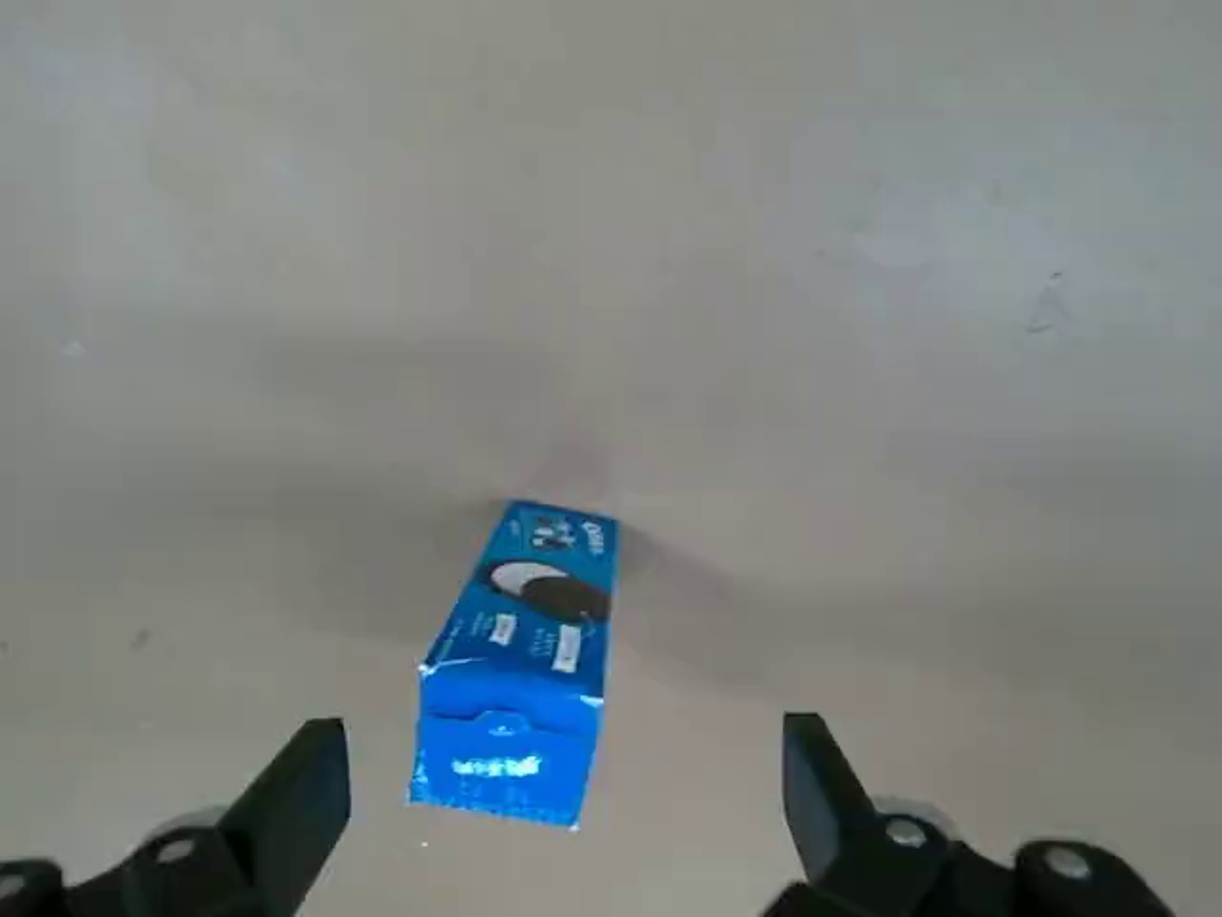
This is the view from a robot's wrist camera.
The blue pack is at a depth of 25.0 centimeters.
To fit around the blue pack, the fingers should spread 6.0 centimeters.
